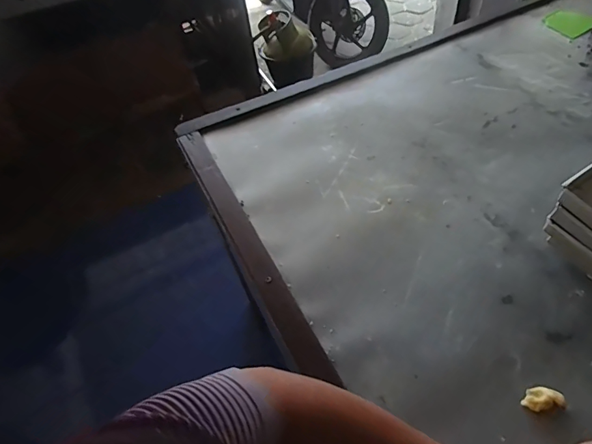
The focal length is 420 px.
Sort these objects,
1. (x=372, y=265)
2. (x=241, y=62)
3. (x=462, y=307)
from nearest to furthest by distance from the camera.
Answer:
(x=462, y=307), (x=372, y=265), (x=241, y=62)

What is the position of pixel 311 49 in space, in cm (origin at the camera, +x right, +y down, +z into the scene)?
(7.8, -84.0, 197.6)

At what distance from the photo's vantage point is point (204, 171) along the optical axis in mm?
730

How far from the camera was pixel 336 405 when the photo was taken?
0.369 meters

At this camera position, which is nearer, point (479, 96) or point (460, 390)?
point (460, 390)

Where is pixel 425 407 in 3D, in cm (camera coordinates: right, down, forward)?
(15.0, 21.1, 48.4)

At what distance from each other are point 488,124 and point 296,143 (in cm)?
36.9

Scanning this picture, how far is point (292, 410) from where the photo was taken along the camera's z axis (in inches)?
13.86

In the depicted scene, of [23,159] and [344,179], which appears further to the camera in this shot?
[23,159]

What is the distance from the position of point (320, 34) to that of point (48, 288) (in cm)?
187.6

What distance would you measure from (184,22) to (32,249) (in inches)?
52.21

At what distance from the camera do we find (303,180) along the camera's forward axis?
72.1 cm

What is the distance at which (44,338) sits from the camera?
2197 mm

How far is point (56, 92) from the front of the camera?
169.5cm

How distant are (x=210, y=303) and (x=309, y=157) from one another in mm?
2141

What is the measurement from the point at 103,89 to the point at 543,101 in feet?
5.732

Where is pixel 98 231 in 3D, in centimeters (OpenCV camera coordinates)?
(-98.4, 4.1, 221.7)

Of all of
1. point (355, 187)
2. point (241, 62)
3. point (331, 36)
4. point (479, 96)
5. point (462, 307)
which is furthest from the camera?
point (331, 36)

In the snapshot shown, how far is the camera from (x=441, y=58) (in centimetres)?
92.1

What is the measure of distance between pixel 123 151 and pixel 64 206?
0.355 m

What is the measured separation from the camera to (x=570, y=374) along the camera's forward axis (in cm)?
48.4

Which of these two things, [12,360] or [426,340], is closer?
[426,340]

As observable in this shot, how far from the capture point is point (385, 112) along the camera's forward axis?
0.803 metres
